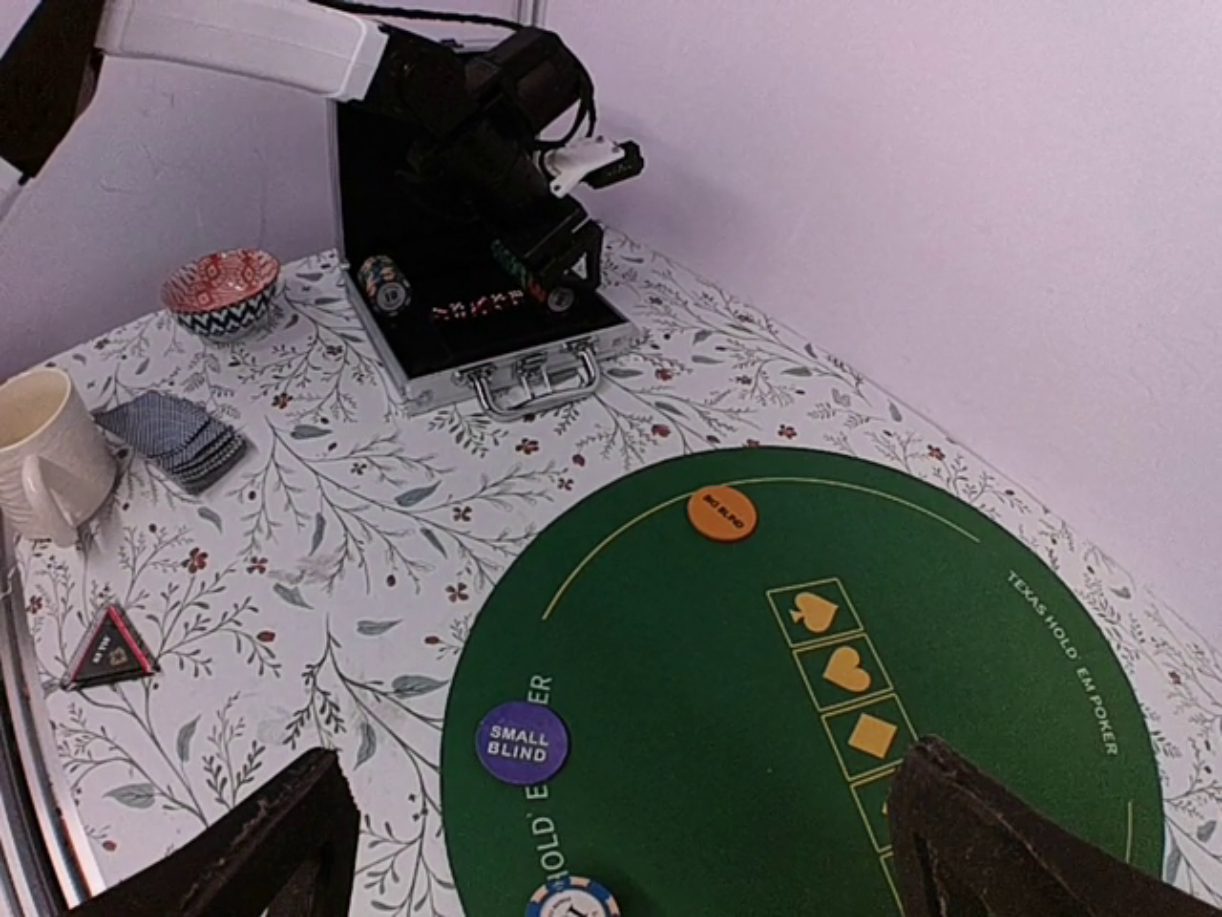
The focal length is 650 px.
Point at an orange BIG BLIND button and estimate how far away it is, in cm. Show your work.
Position in the image: (722, 514)
Opposite edges: (688, 513), (757, 513)
Size in the image = 757 - 688 = 69 px
Physical size ~ 5.0 cm
Depth = focal length * physical size / size in the image = 650 * 5.0 / 69 = 47.1 cm
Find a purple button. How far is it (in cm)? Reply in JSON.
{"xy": [524, 736], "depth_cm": 31.0}
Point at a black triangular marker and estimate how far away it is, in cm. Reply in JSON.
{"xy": [111, 654], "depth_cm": 29.3}
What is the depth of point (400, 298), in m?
0.560
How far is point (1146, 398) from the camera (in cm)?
39.6
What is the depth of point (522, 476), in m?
0.452
